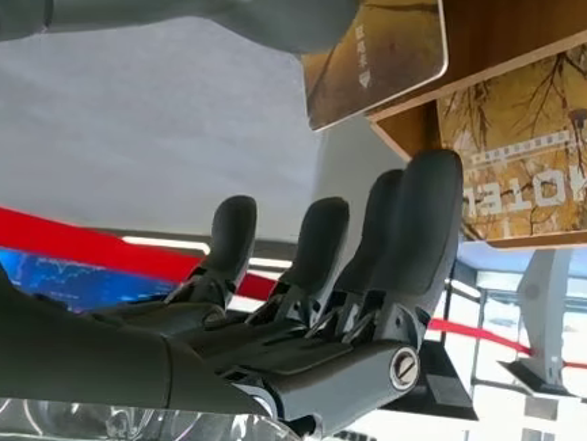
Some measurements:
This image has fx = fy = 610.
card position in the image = (373, 4)
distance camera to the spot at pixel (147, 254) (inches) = 41.7
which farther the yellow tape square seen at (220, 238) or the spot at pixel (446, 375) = no yellow tape square in this image
